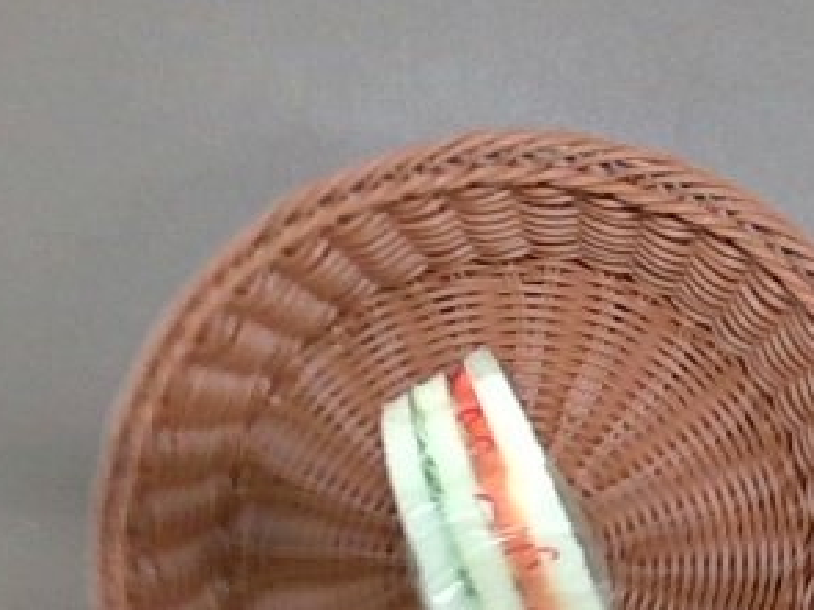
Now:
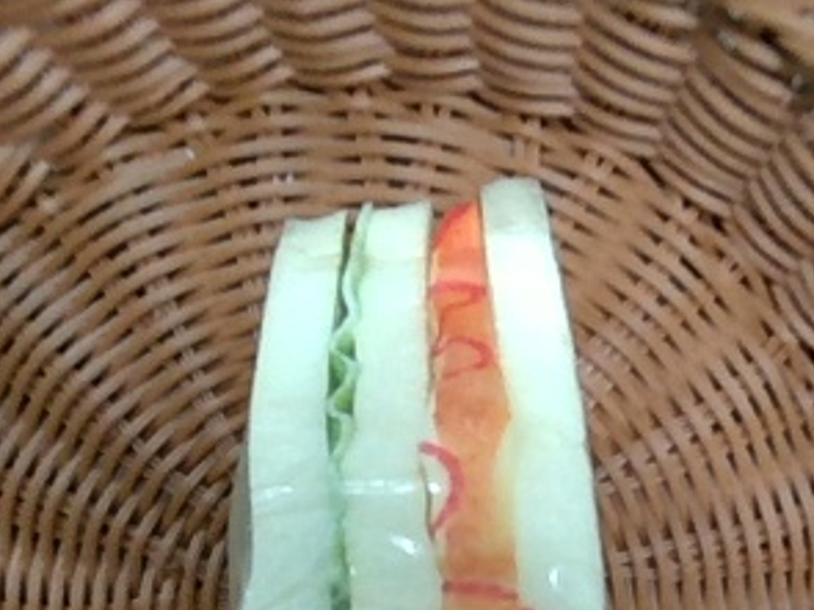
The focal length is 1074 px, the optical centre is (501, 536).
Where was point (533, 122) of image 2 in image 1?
[511, 263]
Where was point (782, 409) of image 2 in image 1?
[700, 364]
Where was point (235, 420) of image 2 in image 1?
hidden
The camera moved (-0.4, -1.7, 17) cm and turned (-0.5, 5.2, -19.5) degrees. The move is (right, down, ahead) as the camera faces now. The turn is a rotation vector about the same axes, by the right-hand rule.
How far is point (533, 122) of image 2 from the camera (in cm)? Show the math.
In image 1: (511, 263)
Lens distortion: small
Corrected for the turn = (511, 263) rotated by (0.5, -5.2, 19.5) degrees = (508, 256)
Parallax in y = 256 - 122 = 134 px
Pixels from centre = 256 - 536 = -280 px
Depth = (focal length * move down - pixels from centre * move ahead) / parallax = (1074 * (-1.7) - (-280) * 17) / 134 = (-1825.8 - (-4760)) / 134 = 2934.2 / 134 = 21.9 cm
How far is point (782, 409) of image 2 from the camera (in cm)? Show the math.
In image 1: (700, 364)
Lens distortion: small
Corrected for the turn = (700, 364) rotated by (0.5, -5.2, 19.5) degrees = (649, 416)
Parallax in x = 649 - 782 = -133 px
Pixels from centre = 649 - 501 = 148 px
Depth = (focal length * move right - pixels from centre * move ahead) / parallax = (1074 * (-0.4) - 148 * 17) / (-133) = (-429.6 - 2516) / (-133) = -2945.6 / (-133) = 22.1 cm
